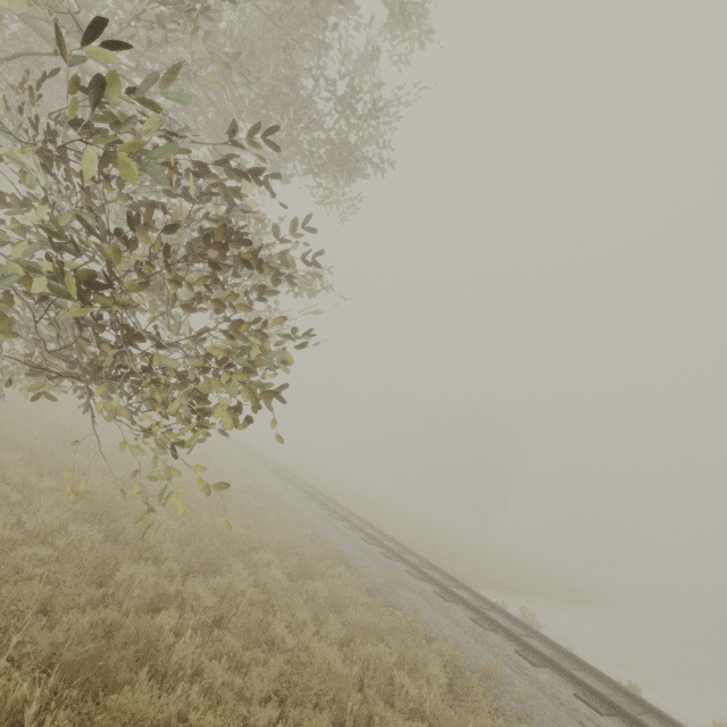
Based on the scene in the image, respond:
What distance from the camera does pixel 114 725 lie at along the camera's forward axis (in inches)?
115

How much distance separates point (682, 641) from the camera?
107 ft

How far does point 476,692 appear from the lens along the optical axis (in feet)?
18.7

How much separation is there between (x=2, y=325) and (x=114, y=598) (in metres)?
4.10

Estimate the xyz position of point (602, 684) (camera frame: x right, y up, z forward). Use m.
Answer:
(5.31, -7.13, 8.08)

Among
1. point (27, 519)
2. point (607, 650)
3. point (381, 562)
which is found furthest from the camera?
point (607, 650)

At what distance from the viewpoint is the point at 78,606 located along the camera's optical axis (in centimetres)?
459

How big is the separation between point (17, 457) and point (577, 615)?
27.7 meters

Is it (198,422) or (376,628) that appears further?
(376,628)

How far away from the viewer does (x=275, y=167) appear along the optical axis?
27.0 feet

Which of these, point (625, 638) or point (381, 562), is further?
point (625, 638)

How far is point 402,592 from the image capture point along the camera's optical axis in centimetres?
926

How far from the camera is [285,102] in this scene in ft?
23.2

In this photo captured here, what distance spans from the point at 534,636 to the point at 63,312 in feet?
39.0

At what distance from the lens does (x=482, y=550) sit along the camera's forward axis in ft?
91.9

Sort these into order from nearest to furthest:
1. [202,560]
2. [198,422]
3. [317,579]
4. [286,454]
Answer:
1. [198,422]
2. [202,560]
3. [317,579]
4. [286,454]

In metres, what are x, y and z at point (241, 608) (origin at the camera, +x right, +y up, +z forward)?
(-1.97, -3.96, 5.88)

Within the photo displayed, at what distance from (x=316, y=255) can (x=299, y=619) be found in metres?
5.80

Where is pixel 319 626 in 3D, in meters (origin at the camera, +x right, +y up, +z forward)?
(-0.75, -4.54, 6.27)

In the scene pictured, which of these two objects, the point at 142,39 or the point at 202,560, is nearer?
the point at 202,560

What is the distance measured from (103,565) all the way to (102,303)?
430cm
